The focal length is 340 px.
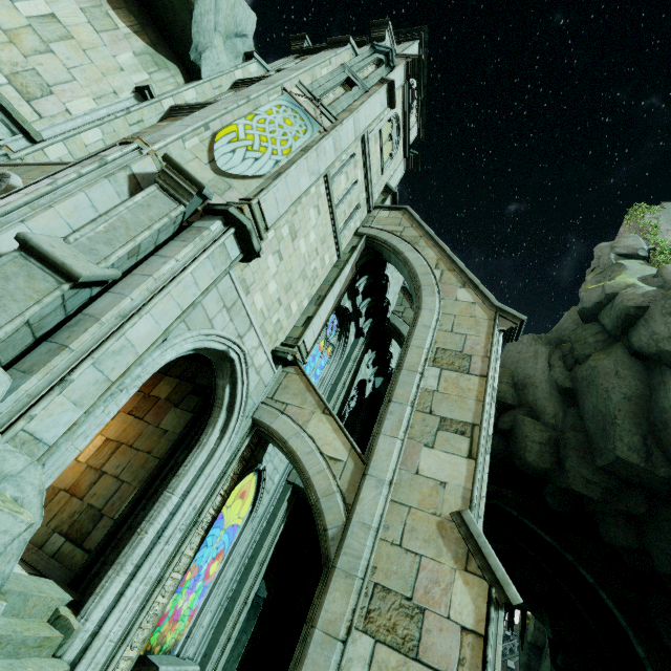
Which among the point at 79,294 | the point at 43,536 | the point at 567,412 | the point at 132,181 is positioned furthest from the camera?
the point at 567,412

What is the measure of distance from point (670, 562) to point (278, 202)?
60.1 ft

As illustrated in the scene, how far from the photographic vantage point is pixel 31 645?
4652 millimetres

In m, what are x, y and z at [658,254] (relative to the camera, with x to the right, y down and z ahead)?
(18.06, -4.54, 18.73)

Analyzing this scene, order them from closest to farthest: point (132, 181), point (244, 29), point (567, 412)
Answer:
point (132, 181)
point (244, 29)
point (567, 412)

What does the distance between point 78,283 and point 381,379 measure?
16.0 metres

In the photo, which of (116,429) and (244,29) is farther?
(244,29)

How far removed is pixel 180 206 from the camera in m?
5.80

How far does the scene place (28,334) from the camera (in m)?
4.27

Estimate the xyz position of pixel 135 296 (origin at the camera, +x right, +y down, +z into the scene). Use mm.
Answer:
(-2888, -569, 4852)

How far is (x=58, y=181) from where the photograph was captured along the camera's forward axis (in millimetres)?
4910

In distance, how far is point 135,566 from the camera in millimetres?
5980

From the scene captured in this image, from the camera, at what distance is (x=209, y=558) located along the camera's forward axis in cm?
1027

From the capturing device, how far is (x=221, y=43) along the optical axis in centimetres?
1224

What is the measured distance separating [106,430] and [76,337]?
6.58 metres

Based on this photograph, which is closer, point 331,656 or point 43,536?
point 331,656

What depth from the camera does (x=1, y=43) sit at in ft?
26.0

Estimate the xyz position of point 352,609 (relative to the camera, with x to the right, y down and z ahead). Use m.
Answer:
(0.27, 4.34, 5.31)

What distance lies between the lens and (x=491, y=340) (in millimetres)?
8656

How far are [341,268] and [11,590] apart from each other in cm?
1048

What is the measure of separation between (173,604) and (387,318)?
1238cm

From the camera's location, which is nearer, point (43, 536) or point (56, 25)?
point (43, 536)

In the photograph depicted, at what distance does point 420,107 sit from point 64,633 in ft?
89.3
